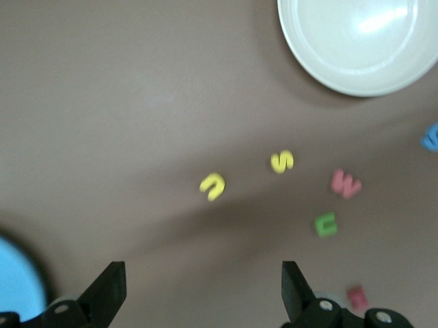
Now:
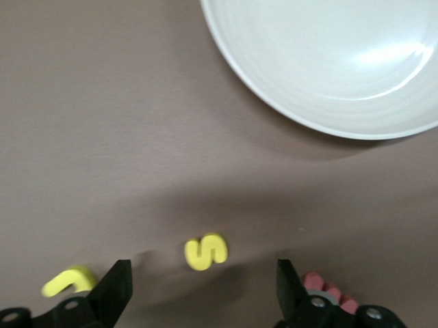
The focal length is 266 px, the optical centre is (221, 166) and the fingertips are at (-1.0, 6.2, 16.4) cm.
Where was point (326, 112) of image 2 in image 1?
[336, 73]
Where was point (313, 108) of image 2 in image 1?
[329, 71]
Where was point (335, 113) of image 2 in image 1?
[342, 74]
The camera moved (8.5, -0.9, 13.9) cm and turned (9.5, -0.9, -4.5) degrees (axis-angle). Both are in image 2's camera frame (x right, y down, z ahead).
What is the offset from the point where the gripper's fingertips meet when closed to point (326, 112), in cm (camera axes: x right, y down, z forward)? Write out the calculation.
Match in image 1: (336, 73)
Lens distortion: too large to triangulate
Depth by eye ~ 16.6 cm
Right of the camera = (x - centre x) * depth / focal length = (326 - 221) * 16.6 / 266 = 6.6 cm
Down from the camera = (y - centre y) * depth / focal length = (112 - 166) * 16.6 / 266 = -3.4 cm
From the fingertips = (right, down, depth) - fingertips = (6.6, -3.4, 16.6) - (-1.0, 6.2, 16.4) = (7.6, -9.6, 0.2) cm
Between the fingers? no
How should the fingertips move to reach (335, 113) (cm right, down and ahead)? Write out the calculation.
Match in image 1: (342, 74)
Lens distortion: too large to triangulate
Depth by eye ~ 16.7 cm
Right of the camera = (x - centre x) * depth / focal length = (335 - 221) * 16.7 / 266 = 7.2 cm
Down from the camera = (y - centre y) * depth / focal length = (113 - 166) * 16.7 / 266 = -3.3 cm
From the fingertips = (right, down, depth) - fingertips = (7.2, -3.3, 16.7) - (-1.0, 6.2, 16.4) = (8.2, -9.5, 0.3) cm
Between the fingers? no
